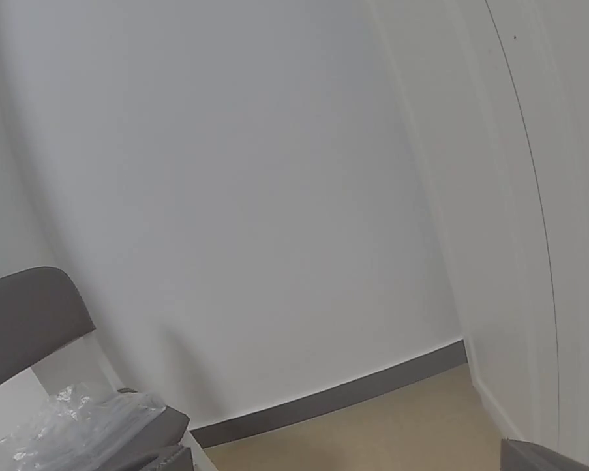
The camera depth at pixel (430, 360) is 95.9 centimeters.
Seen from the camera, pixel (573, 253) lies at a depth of 25.0 centimeters.
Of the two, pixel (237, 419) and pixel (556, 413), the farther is pixel (237, 419).
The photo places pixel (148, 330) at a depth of 99.0 centimeters.
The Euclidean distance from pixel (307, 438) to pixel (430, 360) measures 46.6 centimeters.
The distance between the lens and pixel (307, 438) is 93.2 centimeters.
